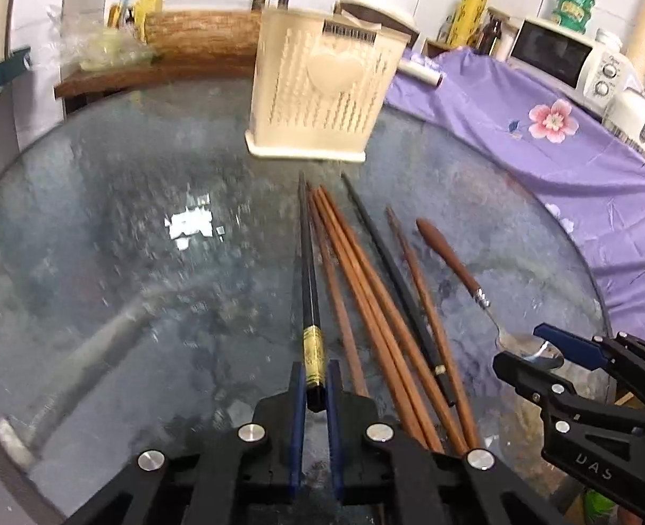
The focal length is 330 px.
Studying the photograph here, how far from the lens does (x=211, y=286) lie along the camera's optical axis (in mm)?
192

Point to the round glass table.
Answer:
(106,246)

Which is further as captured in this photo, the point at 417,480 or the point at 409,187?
the point at 409,187

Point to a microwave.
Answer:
(563, 55)

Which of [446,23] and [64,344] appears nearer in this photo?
[64,344]

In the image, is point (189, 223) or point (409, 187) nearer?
point (189, 223)

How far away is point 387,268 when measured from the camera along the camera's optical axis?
23.9 cm

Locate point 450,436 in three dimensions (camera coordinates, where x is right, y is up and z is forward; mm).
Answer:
(68, -90, 144)

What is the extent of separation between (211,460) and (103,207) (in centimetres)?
23.9

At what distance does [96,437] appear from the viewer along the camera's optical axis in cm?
10.8

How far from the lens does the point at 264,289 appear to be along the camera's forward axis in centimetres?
19.9

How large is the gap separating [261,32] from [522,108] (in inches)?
35.95

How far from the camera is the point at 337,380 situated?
10.7 cm

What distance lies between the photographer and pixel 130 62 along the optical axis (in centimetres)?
59.6

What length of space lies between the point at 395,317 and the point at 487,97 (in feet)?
3.390

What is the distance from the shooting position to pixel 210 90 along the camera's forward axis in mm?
496

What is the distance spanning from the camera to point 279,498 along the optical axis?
63mm

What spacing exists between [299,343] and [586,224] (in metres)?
0.800

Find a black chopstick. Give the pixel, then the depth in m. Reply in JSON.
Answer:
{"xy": [305, 268], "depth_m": 0.211}

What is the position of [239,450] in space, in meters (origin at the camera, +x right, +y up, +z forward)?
(-0.020, -0.046, 0.069)
